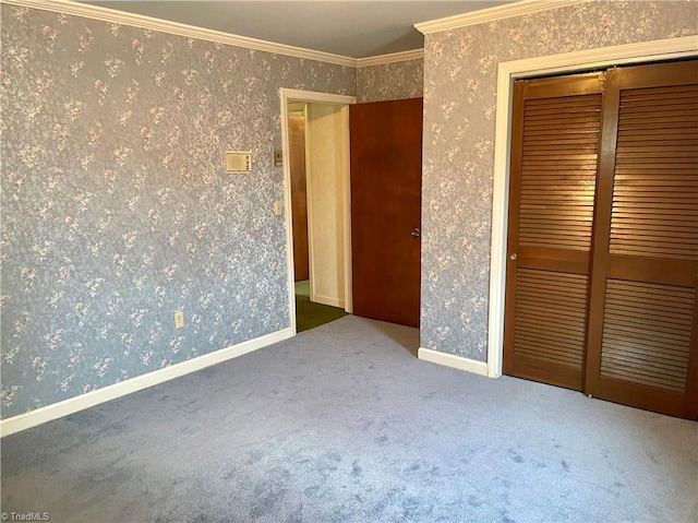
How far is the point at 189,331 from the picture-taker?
11.9ft

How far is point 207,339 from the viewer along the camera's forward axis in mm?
3758

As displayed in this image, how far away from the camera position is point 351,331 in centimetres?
451

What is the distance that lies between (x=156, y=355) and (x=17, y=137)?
1.58 metres

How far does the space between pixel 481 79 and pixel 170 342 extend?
2.75 m

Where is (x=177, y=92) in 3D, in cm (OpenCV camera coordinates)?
(-116, -114, 338)

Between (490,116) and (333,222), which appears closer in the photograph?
(490,116)

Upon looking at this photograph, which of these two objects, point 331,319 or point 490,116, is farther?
point 331,319

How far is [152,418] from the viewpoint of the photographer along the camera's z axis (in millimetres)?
2963

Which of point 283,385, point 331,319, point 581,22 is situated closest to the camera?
point 581,22

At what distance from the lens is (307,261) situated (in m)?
6.61

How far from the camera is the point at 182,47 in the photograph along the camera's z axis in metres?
3.38

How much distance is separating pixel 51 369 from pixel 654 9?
3.88 meters

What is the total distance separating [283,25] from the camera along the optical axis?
337 centimetres

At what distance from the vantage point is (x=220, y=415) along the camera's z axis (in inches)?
118

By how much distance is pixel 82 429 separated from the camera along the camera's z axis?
9.35ft

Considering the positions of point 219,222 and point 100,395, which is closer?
point 100,395

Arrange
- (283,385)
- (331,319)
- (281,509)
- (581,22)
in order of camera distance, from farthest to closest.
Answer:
1. (331,319)
2. (283,385)
3. (581,22)
4. (281,509)

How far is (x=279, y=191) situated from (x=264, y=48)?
110 cm

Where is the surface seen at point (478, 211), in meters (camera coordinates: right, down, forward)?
(0.86, -0.34, 3.35)

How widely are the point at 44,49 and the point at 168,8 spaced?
72 centimetres

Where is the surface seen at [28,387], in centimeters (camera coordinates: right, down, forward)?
(-182, 71, 286)

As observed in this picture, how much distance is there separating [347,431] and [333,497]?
0.55 m
